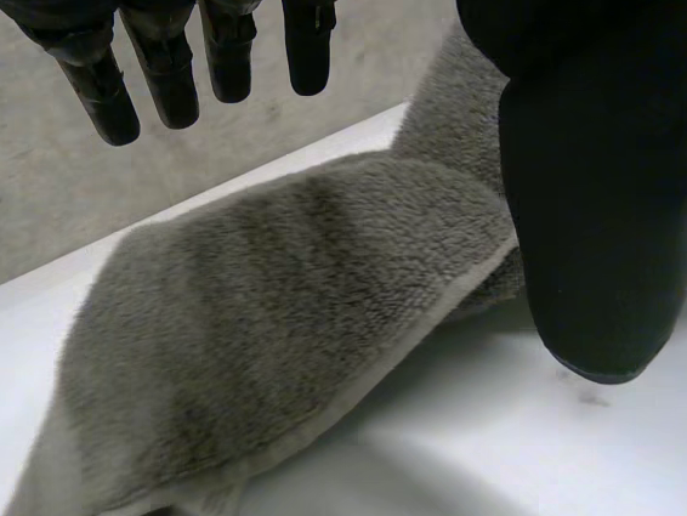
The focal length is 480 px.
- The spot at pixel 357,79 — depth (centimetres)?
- The camera is 88.3 cm from the spot at pixel 357,79.
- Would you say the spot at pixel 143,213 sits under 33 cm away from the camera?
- No.
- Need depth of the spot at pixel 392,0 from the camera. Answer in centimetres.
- Around 89.4 cm.
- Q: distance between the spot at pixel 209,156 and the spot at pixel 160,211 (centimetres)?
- ~11.8 cm
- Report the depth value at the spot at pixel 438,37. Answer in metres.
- The spot at pixel 438,37 sits about 0.970 m away.
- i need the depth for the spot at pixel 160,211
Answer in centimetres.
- Close to 72.3 cm.
